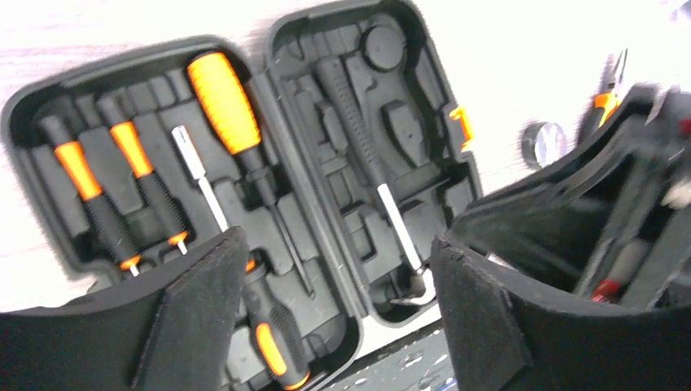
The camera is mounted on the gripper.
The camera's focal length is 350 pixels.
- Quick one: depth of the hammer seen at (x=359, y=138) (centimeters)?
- about 27.2 cm
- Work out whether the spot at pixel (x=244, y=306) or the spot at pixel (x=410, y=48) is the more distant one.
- the spot at pixel (x=410, y=48)
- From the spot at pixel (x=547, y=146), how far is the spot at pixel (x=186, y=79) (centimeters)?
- about 36.1 cm
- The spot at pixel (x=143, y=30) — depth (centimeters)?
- about 23.2 cm
